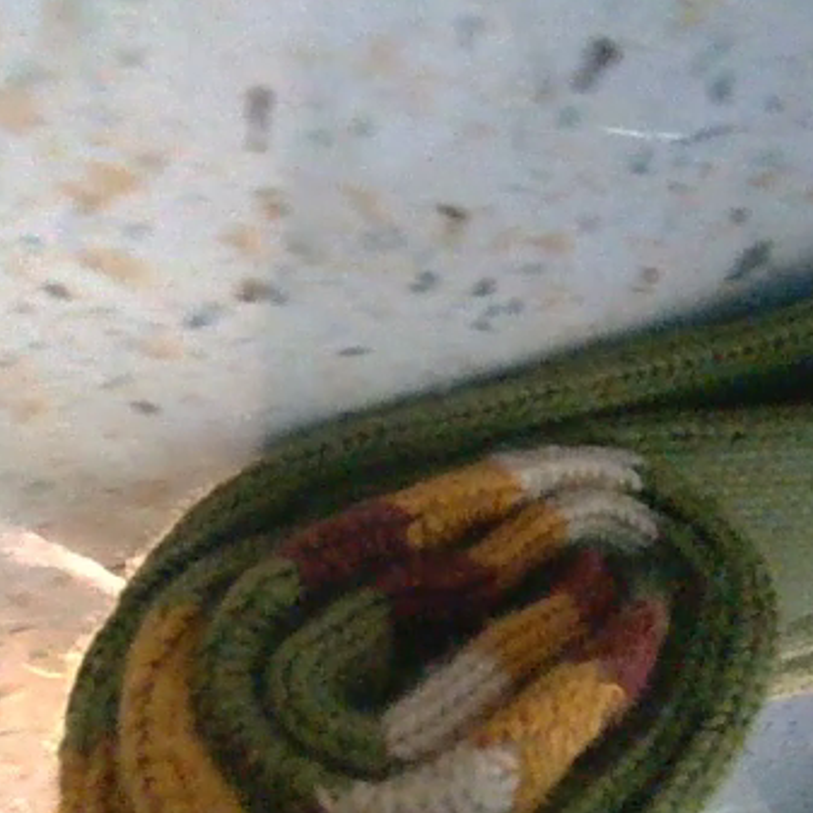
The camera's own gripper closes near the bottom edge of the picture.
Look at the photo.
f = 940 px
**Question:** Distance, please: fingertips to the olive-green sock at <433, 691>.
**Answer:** approx. 3.0 centimeters

